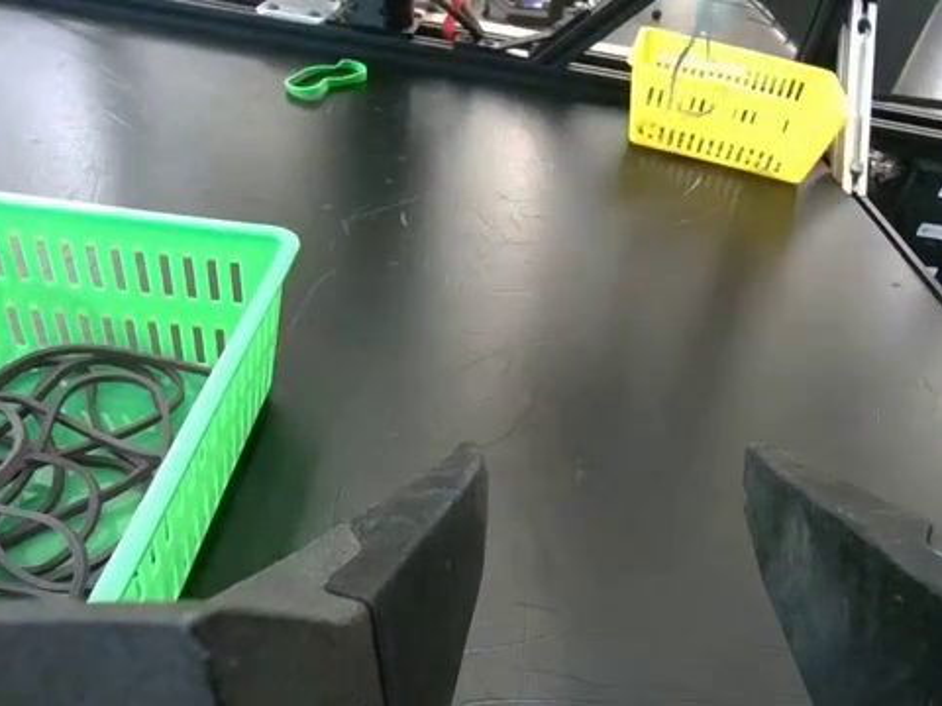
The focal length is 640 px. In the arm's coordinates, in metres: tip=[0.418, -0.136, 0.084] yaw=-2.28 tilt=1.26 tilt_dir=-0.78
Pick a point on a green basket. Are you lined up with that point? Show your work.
Green basket: pixel (55, 273)
Where the gripper would land if lowered vertically: (535, 685)
Error right in the image ~ -0.162 m
Error up in the image ~ 0.097 m
Image right, in the arm's axes = (cos(yaw), sin(yaw)) = (cos(-2.28), sin(-2.28)) = (-0.651, -0.759)
Image up, in the arm's axes = (-sin(yaw), cos(yaw)) = (0.759, -0.651)
Move = error right * image right + error up * image up = -0.162 * (-0.651, -0.759) + 0.097 * (0.759, -0.651) = (0.179, 0.060) m
Goal = tip + move = (0.418, -0.136) + (0.179, 0.060) = (0.597, -0.076) m
Distance to move = sqrt(0.179**2 + 0.060**2) = 0.189 m
Lined up (within 0.02 m)? 0.189 >= 0.02, so no
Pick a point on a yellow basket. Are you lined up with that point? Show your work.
Yellow basket: pixel (740, 108)
Where the gripper would land if lowered vertically: (535, 685)
Error right in the image ~ 0.118 m
Error up in the image ~ 0.365 m
Image right, in the arm's axes = (cos(yaw), sin(yaw)) = (cos(-2.28), sin(-2.28)) = (-0.651, -0.759)
Image up, in the arm's axes = (-sin(yaw), cos(yaw)) = (0.759, -0.651)
Move = error right * image right + error up * image up = 0.118 * (-0.651, -0.759) + 0.365 * (0.759, -0.651) = (0.200, -0.327) m
Goal = tip + move = (0.418, -0.136) + (0.200, -0.327) = (0.618, -0.463) m
Distance to move = sqrt(0.200**2 + (-0.327)**2) = 0.383 m
Lined up (within 0.02 m)? 0.383 >= 0.02, so no
